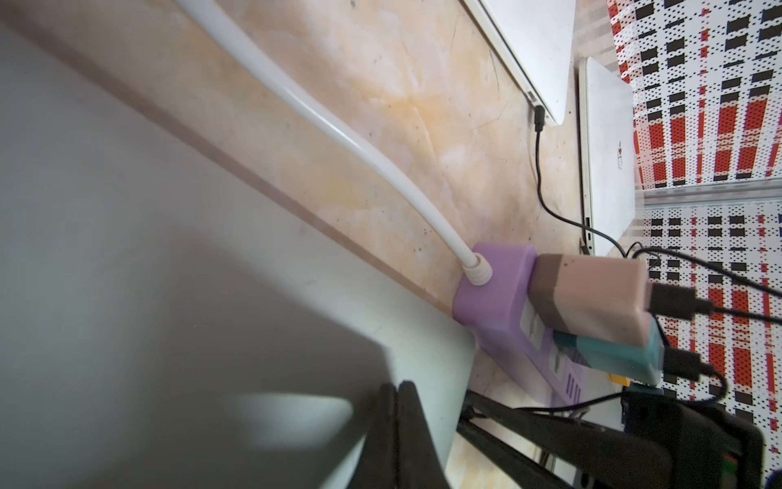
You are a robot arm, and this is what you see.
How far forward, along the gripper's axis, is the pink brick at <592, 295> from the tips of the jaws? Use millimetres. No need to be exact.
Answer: about 36 mm
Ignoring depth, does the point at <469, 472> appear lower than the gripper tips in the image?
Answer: yes
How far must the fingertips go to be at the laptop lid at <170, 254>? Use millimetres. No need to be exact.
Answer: about 77 mm
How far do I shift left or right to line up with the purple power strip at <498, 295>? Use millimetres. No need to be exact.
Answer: 52 mm to the right
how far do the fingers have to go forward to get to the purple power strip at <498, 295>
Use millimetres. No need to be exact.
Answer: about 49 mm
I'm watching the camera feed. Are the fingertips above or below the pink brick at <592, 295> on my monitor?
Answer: below
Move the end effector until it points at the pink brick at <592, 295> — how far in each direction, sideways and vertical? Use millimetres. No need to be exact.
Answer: 88 mm to the right, then 13 mm up
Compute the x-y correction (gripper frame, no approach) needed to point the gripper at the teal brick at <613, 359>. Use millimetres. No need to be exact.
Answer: 119 mm to the right, then 32 mm down
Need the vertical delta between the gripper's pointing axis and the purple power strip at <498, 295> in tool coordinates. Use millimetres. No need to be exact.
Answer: 4 mm up
